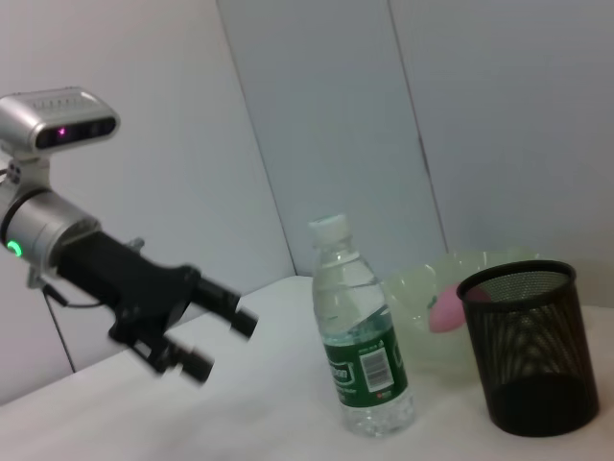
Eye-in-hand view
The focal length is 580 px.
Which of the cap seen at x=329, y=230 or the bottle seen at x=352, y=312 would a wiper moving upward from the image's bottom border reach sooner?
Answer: the bottle
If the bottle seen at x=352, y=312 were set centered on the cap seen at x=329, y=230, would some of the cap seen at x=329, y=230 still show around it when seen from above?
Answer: no
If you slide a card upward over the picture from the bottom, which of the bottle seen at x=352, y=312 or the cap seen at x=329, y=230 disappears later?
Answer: the cap
